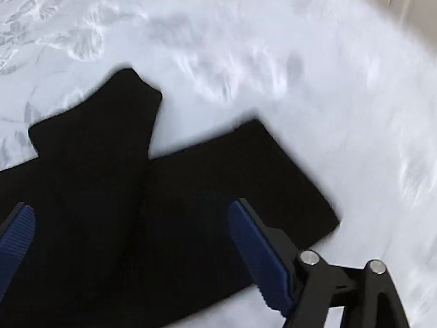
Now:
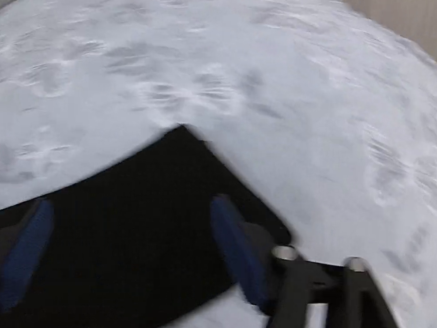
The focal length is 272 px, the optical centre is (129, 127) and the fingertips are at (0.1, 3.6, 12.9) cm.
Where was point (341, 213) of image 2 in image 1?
[375, 205]
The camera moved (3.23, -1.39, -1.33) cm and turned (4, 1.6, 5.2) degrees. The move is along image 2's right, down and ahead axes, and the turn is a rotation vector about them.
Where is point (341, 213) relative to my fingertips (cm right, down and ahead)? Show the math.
Same point in image 1: (375, 205)
Lens distortion: too large to triangulate
Depth ≈ 16.1 cm
Right of the camera ≈ 17.0 cm
Down from the camera ≈ 7.0 cm
From the fingertips = (right, down, depth) − fingertips = (17.0, 7.0, 16.1) − (0.1, 3.6, 12.9) = (16.9, 3.4, 3.2) cm
Between the fingers? no
